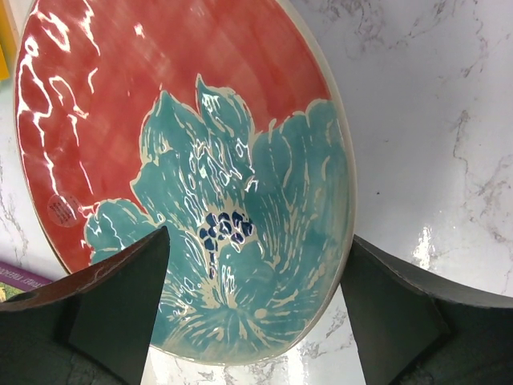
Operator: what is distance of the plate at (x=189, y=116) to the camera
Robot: 15.6 centimetres
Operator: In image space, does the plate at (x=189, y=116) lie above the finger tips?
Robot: yes
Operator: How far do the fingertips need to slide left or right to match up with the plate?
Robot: left 3.0 centimetres
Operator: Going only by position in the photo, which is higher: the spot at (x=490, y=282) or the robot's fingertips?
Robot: the robot's fingertips
